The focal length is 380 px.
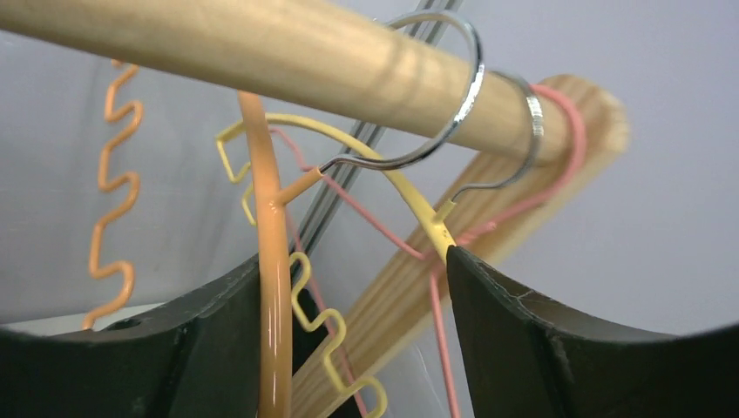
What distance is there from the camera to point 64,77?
32.8 centimetres

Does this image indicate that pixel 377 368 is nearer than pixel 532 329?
No

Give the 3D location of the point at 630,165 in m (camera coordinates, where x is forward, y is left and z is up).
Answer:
(0.301, -0.212, 0.036)

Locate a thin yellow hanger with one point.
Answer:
[409, 197]

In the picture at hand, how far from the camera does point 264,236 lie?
117 millimetres

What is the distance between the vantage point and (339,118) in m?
0.504

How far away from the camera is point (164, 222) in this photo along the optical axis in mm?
496

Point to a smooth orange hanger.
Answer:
(274, 287)

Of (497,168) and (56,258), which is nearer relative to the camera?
(497,168)

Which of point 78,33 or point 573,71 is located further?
point 573,71

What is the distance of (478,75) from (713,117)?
251 millimetres

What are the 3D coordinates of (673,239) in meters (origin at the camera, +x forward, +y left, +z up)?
(0.276, -0.226, -0.022)

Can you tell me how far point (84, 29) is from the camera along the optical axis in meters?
0.077

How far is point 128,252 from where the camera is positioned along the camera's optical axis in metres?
0.504

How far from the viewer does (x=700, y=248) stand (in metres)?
0.264

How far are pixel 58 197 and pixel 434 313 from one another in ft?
1.393

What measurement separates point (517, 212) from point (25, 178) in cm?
46.2

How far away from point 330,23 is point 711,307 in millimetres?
316

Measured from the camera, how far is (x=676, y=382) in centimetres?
4.3

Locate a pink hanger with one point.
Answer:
[578, 139]
